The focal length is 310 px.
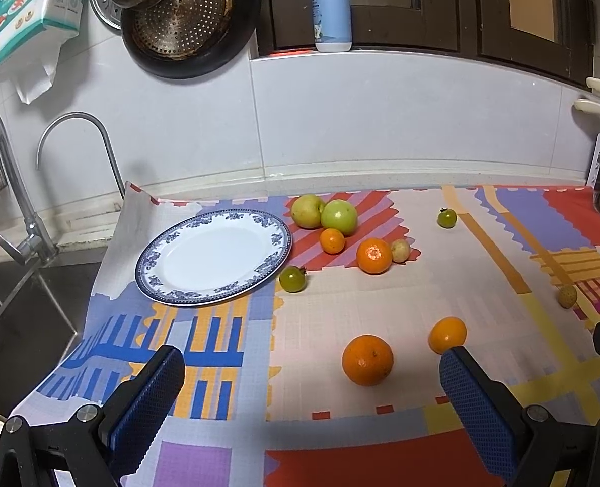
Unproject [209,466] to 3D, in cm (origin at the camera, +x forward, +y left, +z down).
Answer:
(17.9, 7.0, 16.5)

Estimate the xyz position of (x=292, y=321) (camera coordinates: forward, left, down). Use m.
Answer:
(0.304, 0.008, 0.078)

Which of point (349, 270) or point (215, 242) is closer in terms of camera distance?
point (349, 270)

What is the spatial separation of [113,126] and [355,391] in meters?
0.57

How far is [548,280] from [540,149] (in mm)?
333

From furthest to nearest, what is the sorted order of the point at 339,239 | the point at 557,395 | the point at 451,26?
the point at 451,26
the point at 339,239
the point at 557,395

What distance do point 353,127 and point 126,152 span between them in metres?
0.41

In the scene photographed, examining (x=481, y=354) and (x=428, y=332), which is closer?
(x=481, y=354)

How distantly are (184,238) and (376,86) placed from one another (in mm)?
383

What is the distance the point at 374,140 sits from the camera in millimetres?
487

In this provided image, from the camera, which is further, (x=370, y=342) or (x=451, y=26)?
(x=451, y=26)

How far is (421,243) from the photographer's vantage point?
15.57 inches

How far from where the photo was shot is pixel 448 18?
40.5cm

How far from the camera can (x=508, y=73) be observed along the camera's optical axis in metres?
0.39

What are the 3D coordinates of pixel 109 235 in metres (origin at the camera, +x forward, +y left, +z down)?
(0.519, 0.370, -0.021)

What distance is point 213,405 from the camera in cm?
22.7

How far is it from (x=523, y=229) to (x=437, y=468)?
40.2 centimetres

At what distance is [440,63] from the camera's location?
40.2 centimetres

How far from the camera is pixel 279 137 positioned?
489 mm

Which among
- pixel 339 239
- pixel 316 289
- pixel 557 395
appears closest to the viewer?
pixel 557 395

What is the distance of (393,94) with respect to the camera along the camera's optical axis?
1.446ft

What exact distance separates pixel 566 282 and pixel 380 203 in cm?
31.8

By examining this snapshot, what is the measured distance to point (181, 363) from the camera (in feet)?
0.32
